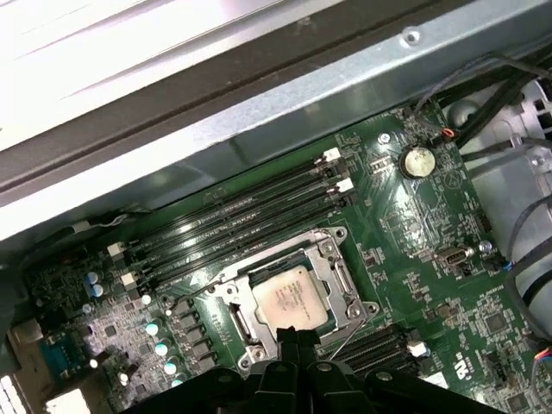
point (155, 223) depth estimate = 23 cm
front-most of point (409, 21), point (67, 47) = point (409, 21)
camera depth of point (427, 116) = 23 cm
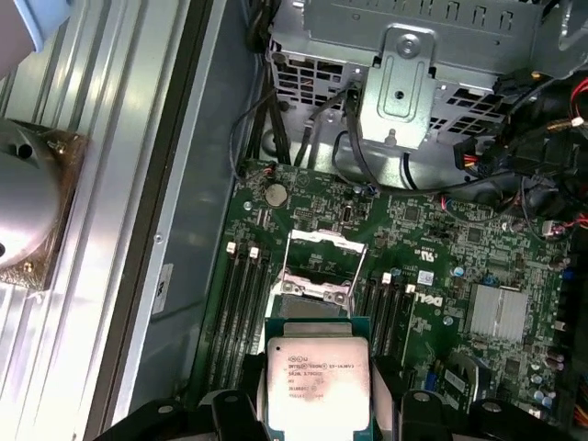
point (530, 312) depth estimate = 31 cm
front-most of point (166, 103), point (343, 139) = point (166, 103)
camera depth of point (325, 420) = 15 cm
